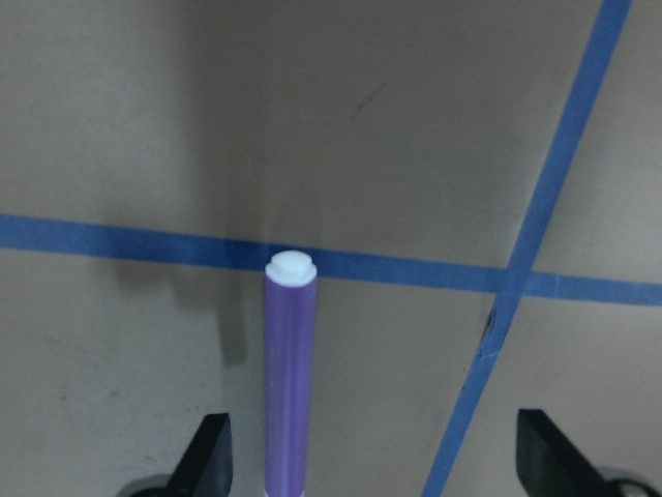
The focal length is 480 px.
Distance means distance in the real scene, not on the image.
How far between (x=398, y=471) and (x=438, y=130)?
0.160 metres

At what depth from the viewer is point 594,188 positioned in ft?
0.593

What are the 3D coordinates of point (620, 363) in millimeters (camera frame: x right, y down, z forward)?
(131, 54, 226)

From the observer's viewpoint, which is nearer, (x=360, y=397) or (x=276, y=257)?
(x=276, y=257)

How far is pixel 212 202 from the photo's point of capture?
6.05 inches

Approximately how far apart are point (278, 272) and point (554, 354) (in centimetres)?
13.2

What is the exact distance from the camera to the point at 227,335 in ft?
0.583

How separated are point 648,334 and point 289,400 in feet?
0.544

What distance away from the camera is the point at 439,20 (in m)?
0.143

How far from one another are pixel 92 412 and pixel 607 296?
0.212 metres

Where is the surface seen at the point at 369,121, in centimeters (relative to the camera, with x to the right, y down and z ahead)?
(1.0, -4.0, 15.3)

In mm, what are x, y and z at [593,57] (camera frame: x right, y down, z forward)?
(83, -63, 158)

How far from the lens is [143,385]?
18.0cm

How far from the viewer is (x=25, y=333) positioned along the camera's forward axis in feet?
0.527

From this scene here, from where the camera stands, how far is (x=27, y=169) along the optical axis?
13.8 cm

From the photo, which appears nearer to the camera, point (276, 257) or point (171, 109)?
point (171, 109)

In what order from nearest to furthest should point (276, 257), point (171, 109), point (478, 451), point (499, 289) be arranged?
point (171, 109)
point (276, 257)
point (499, 289)
point (478, 451)

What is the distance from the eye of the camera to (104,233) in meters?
0.151

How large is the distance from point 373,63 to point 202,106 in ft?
0.171

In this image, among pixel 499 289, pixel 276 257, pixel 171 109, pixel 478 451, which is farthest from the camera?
pixel 478 451

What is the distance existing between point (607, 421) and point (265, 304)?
0.622 ft

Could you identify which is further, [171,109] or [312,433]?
[312,433]

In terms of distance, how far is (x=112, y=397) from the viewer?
0.588 feet
